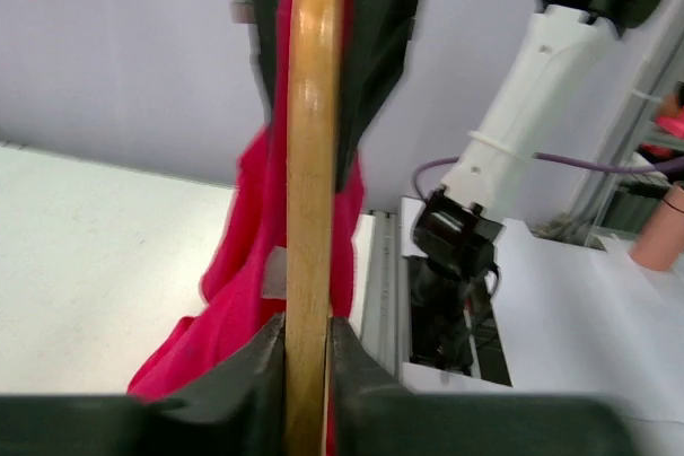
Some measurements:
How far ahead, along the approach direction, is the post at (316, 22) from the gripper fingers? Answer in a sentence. Looking down the gripper's axis, the fingertips are behind the post at (316, 22) by 3.2 cm.
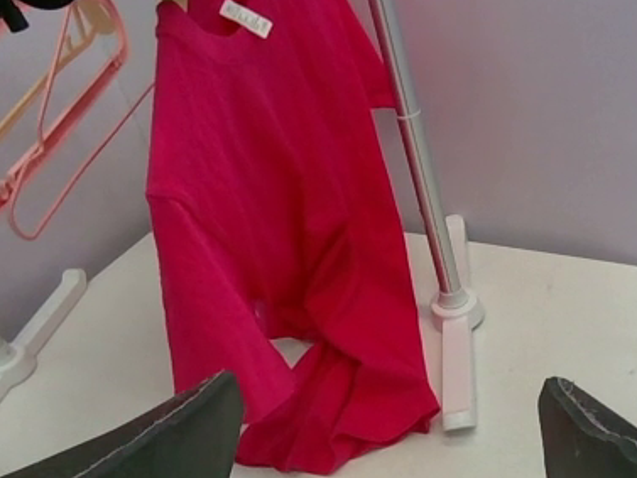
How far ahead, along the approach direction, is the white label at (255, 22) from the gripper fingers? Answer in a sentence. Looking down the gripper's axis, the fingertips are behind the white label at (255, 22) by 40.0 cm.
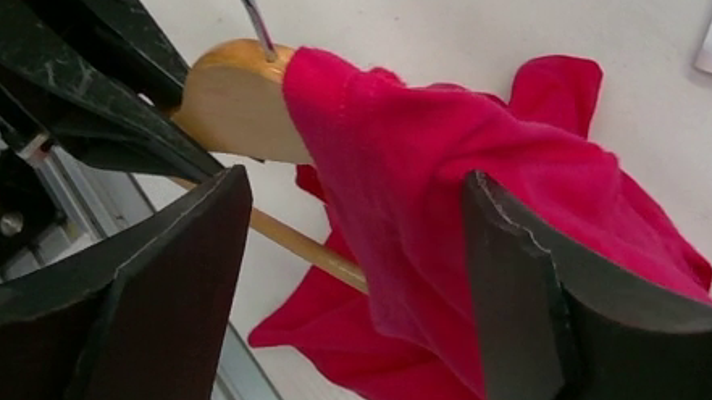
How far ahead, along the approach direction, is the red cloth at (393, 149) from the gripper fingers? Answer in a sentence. Looking down the gripper's axis, the fingertips are behind the red cloth at (393, 149) by 0.6 cm.
